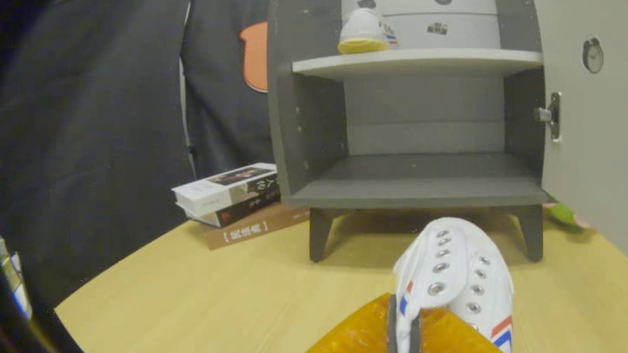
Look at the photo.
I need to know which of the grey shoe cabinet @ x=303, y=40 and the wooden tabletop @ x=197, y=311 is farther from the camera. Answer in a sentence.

The grey shoe cabinet sits farther back.

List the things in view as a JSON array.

["cabinet", "white shoe on the shelf", "white shoe in the gripper", "stack of books", "tabletop", "dark curtain", "orange gripper fingers"]

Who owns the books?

The photo can't show who owns the books, so I can't tell.

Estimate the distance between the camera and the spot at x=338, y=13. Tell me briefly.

Depth: 54.0 cm.

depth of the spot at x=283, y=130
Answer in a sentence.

That's 35.5 cm.

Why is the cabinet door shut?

The cabinet door isn't shut; it's standing open.

